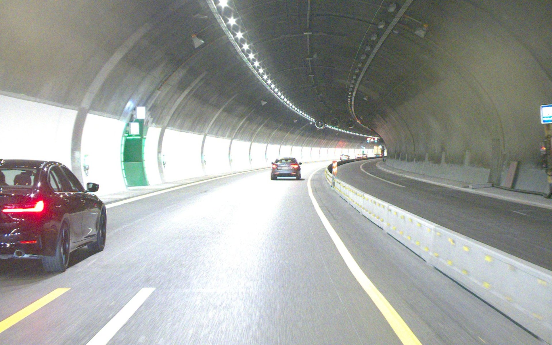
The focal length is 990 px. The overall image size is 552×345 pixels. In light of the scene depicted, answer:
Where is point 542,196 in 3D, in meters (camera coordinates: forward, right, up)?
(34.93, 9.50, -0.96)

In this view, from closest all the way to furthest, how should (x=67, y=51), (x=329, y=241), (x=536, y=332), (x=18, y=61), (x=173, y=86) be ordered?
(x=536, y=332) < (x=329, y=241) < (x=18, y=61) < (x=67, y=51) < (x=173, y=86)

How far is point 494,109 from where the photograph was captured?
45.5 meters

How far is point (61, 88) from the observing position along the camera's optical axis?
29.1 meters

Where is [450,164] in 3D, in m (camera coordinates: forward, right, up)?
(63.97, 11.45, 0.30)

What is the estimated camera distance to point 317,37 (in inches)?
2125

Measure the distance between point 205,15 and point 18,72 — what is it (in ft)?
45.8

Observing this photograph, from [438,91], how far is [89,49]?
32.2 m

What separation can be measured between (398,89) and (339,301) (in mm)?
64199

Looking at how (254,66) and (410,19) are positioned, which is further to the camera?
(254,66)

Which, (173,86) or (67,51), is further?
(173,86)

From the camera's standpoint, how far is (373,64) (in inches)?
2587

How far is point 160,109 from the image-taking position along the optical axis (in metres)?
48.1

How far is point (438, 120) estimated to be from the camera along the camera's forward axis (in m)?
66.5

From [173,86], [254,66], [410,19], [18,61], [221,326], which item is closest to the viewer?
[221,326]

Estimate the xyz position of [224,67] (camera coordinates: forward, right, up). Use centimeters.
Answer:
(5482, -276, 561)

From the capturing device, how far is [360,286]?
1156 cm

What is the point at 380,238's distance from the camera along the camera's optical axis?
1847cm

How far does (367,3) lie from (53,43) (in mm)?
19320

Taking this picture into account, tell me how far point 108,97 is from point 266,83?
4187 cm

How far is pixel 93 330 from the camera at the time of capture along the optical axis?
854cm

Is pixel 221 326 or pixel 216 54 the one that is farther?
pixel 216 54

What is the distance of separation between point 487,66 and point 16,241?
3308 centimetres
